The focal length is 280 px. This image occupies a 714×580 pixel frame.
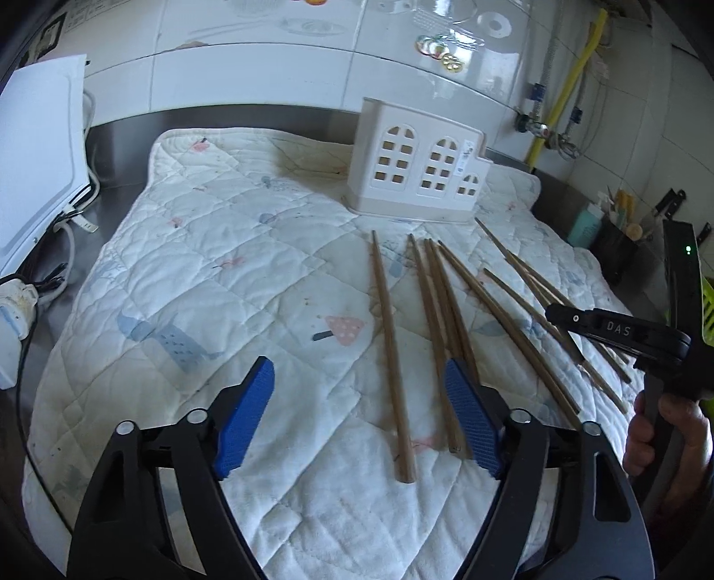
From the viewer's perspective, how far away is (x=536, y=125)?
1.307 feet

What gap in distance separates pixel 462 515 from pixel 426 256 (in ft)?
0.79

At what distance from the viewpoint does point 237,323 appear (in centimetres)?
17.0

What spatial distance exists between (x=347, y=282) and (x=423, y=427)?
0.13 metres

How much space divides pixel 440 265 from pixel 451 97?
363 mm

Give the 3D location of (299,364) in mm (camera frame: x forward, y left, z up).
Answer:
(158, 36, -46)

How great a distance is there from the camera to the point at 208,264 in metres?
0.21

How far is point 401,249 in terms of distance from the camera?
286 millimetres

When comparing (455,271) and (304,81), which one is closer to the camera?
(455,271)

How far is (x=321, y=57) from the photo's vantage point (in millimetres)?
312

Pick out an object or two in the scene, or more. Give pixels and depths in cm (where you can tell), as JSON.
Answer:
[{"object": "white appliance", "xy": [36, 156]}, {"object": "white house-shaped utensil holder", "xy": [417, 167], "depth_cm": 30.5}, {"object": "white quilted mat", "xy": [250, 277], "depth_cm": 20.6}, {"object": "yellow pipe", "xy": [567, 89]}]

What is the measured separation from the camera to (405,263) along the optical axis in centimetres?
26.7

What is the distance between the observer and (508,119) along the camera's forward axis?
44.0 centimetres

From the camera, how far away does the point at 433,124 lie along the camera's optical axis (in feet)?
0.88

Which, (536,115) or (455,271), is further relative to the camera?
(536,115)

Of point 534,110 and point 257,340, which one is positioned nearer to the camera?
point 257,340

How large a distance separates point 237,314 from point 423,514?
0.17 meters

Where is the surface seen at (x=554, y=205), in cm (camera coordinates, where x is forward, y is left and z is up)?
(60.1, -54.3, 23.1)
